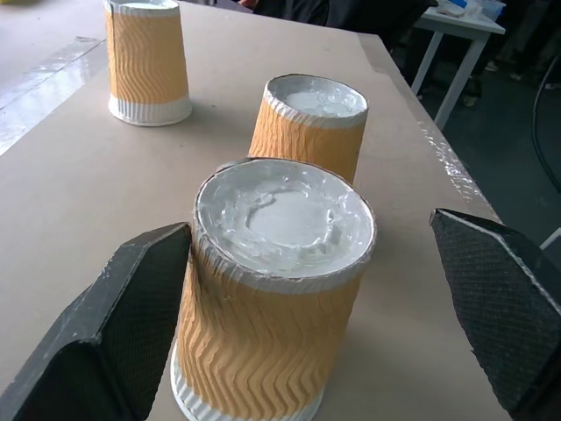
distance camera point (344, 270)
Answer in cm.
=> 9.0 centimetres from the camera.
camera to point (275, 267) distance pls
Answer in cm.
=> Somewhere near 8.6 centimetres.
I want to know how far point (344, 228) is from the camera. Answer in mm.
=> That's 103 millimetres.
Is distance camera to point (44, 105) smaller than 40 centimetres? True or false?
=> True.
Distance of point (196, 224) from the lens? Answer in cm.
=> The depth is 9.4 centimetres.
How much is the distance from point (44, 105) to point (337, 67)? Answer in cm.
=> Approximately 35.3 centimetres.
